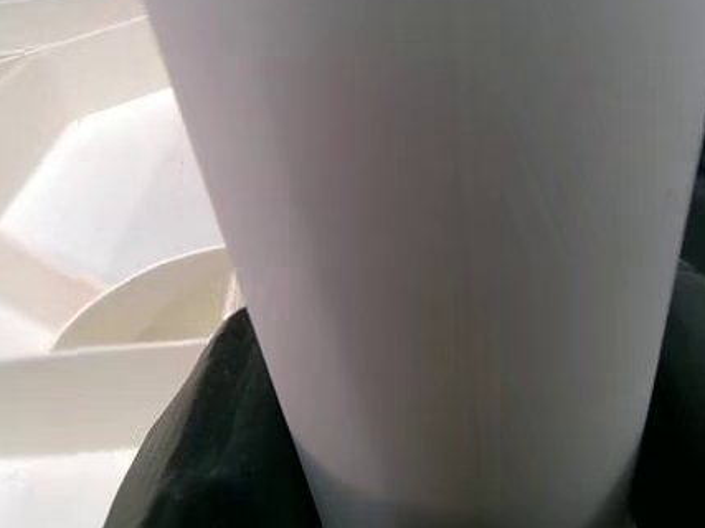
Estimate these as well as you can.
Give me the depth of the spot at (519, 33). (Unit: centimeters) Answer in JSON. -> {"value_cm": 4.6}
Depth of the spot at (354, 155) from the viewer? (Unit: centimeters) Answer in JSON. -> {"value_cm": 5.3}
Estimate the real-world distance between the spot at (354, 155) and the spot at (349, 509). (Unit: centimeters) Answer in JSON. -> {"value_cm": 3.4}
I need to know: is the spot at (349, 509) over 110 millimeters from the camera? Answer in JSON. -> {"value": false}
